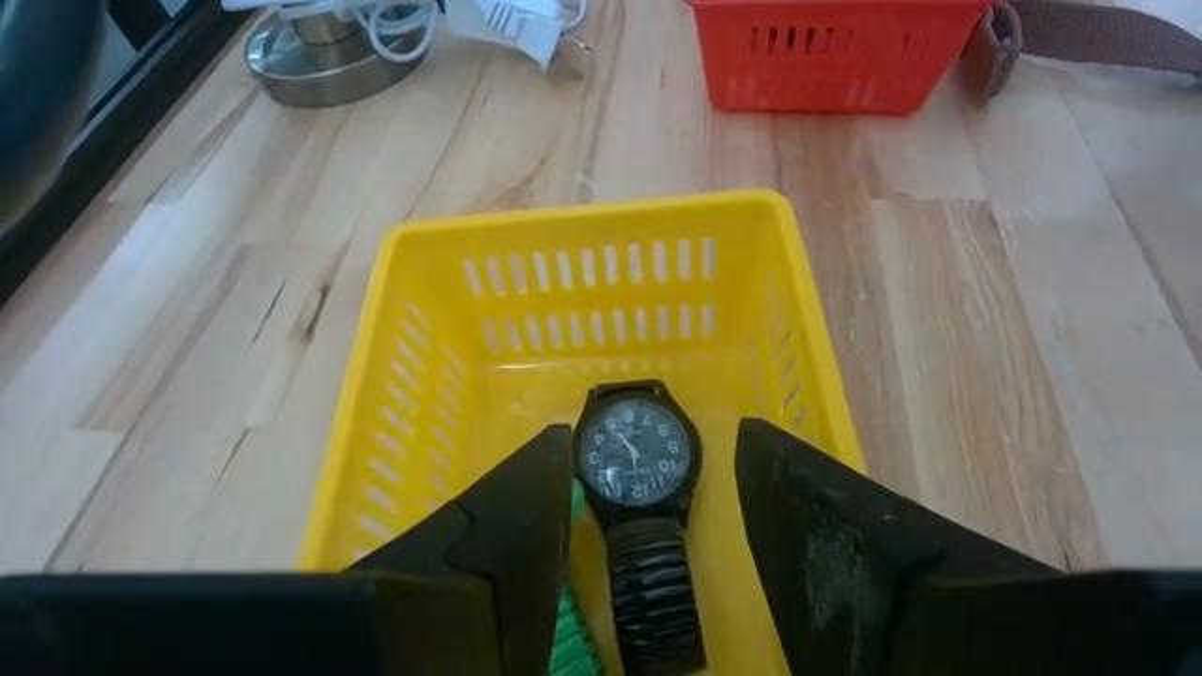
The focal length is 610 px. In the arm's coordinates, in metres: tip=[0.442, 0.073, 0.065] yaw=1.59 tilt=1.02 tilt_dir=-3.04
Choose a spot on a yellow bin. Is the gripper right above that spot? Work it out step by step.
Yellow bin: at (432, 376)
Spot straight below the gripper: (674, 546)
Gap right in the picture ≈ -0.066 m
Gap up in the picture ≈ 0.050 m
Picture right, in the arm's axes = (cos(yaw), sin(yaw)) = (cos(1.59), sin(1.59)) = (-0.019, 1.000)
Picture up, in the arm's axes = (-sin(yaw), cos(yaw)) = (-1.000, -0.019)
Move = gap right × picture right + gap up × picture up = -0.066 × (-0.019, 1.000) + 0.050 × (-1.000, -0.019) = (-0.049, -0.067) m
New position = tip + move = (0.442, 0.073) + (-0.049, -0.067) = (0.393, 0.006) m
Length of the move = √((-0.049)² + (-0.067)²) = 0.083 m
Lined up (within 0.02 m)? 0.083 ≥ 0.02, so no
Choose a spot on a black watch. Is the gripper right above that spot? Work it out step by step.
Black watch: at (635, 451)
Spot straight below the gripper: (674, 546)
Gap right in the picture ≈ -0.008 m
Gap up in the picture ≈ 0.028 m
Picture right, in the arm's axes = (cos(yaw), sin(yaw)) = (cos(1.59), sin(1.59)) = (-0.019, 1.000)
Picture up, in the arm's axes = (-sin(yaw), cos(yaw)) = (-1.000, -0.019)
Move = gap right × picture right + gap up × picture up = -0.008 × (-0.019, 1.000) + 0.028 × (-1.000, -0.019) = (-0.028, -0.009) m
New position = tip + move = (0.442, 0.073) + (-0.028, -0.009) = (0.414, 0.064) m
Length of the move = √((-0.028)² + (-0.009)²) = 0.029 m
Lined up (within 0.02 m)? 0.029 ≥ 0.02, so no
